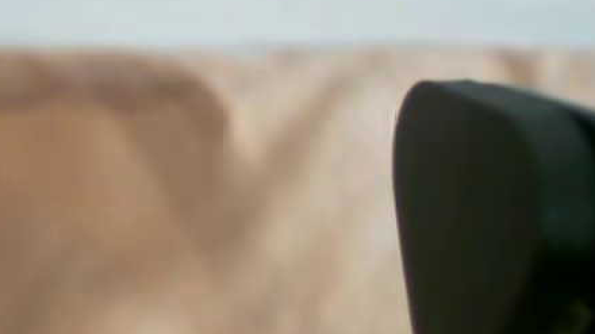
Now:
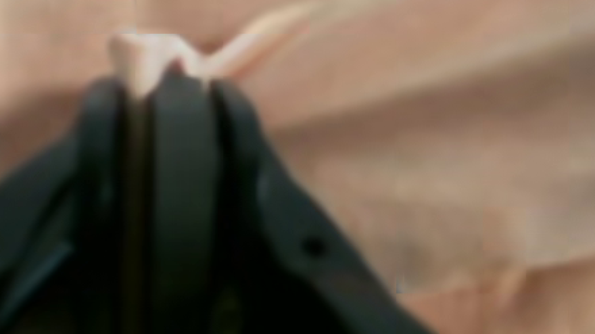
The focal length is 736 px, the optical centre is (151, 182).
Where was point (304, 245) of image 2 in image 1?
on the gripper
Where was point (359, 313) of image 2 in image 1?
on the gripper
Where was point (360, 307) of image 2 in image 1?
on the gripper
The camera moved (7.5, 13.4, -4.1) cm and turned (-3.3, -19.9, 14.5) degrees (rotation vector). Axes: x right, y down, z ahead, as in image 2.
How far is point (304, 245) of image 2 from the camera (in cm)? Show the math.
Same point in image 1: it moves with the camera, so can't triangulate
Depth by eye ≈ 8.5 cm
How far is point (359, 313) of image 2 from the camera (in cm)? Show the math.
Same point in image 1: it moves with the camera, so can't triangulate
Depth by eye ≈ 7.3 cm
